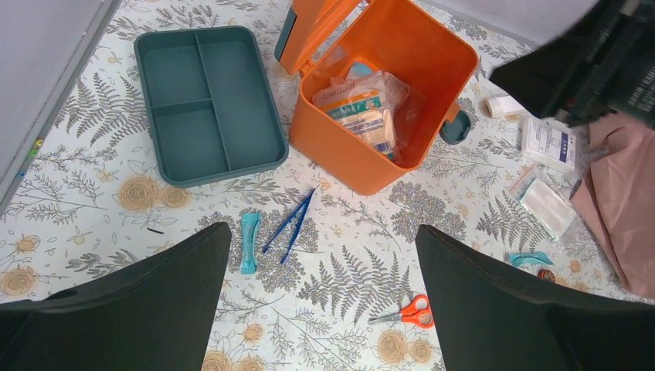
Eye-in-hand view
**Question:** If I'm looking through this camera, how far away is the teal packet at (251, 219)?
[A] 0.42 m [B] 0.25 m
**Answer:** A

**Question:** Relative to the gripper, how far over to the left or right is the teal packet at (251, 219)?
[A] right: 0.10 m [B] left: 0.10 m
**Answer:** B

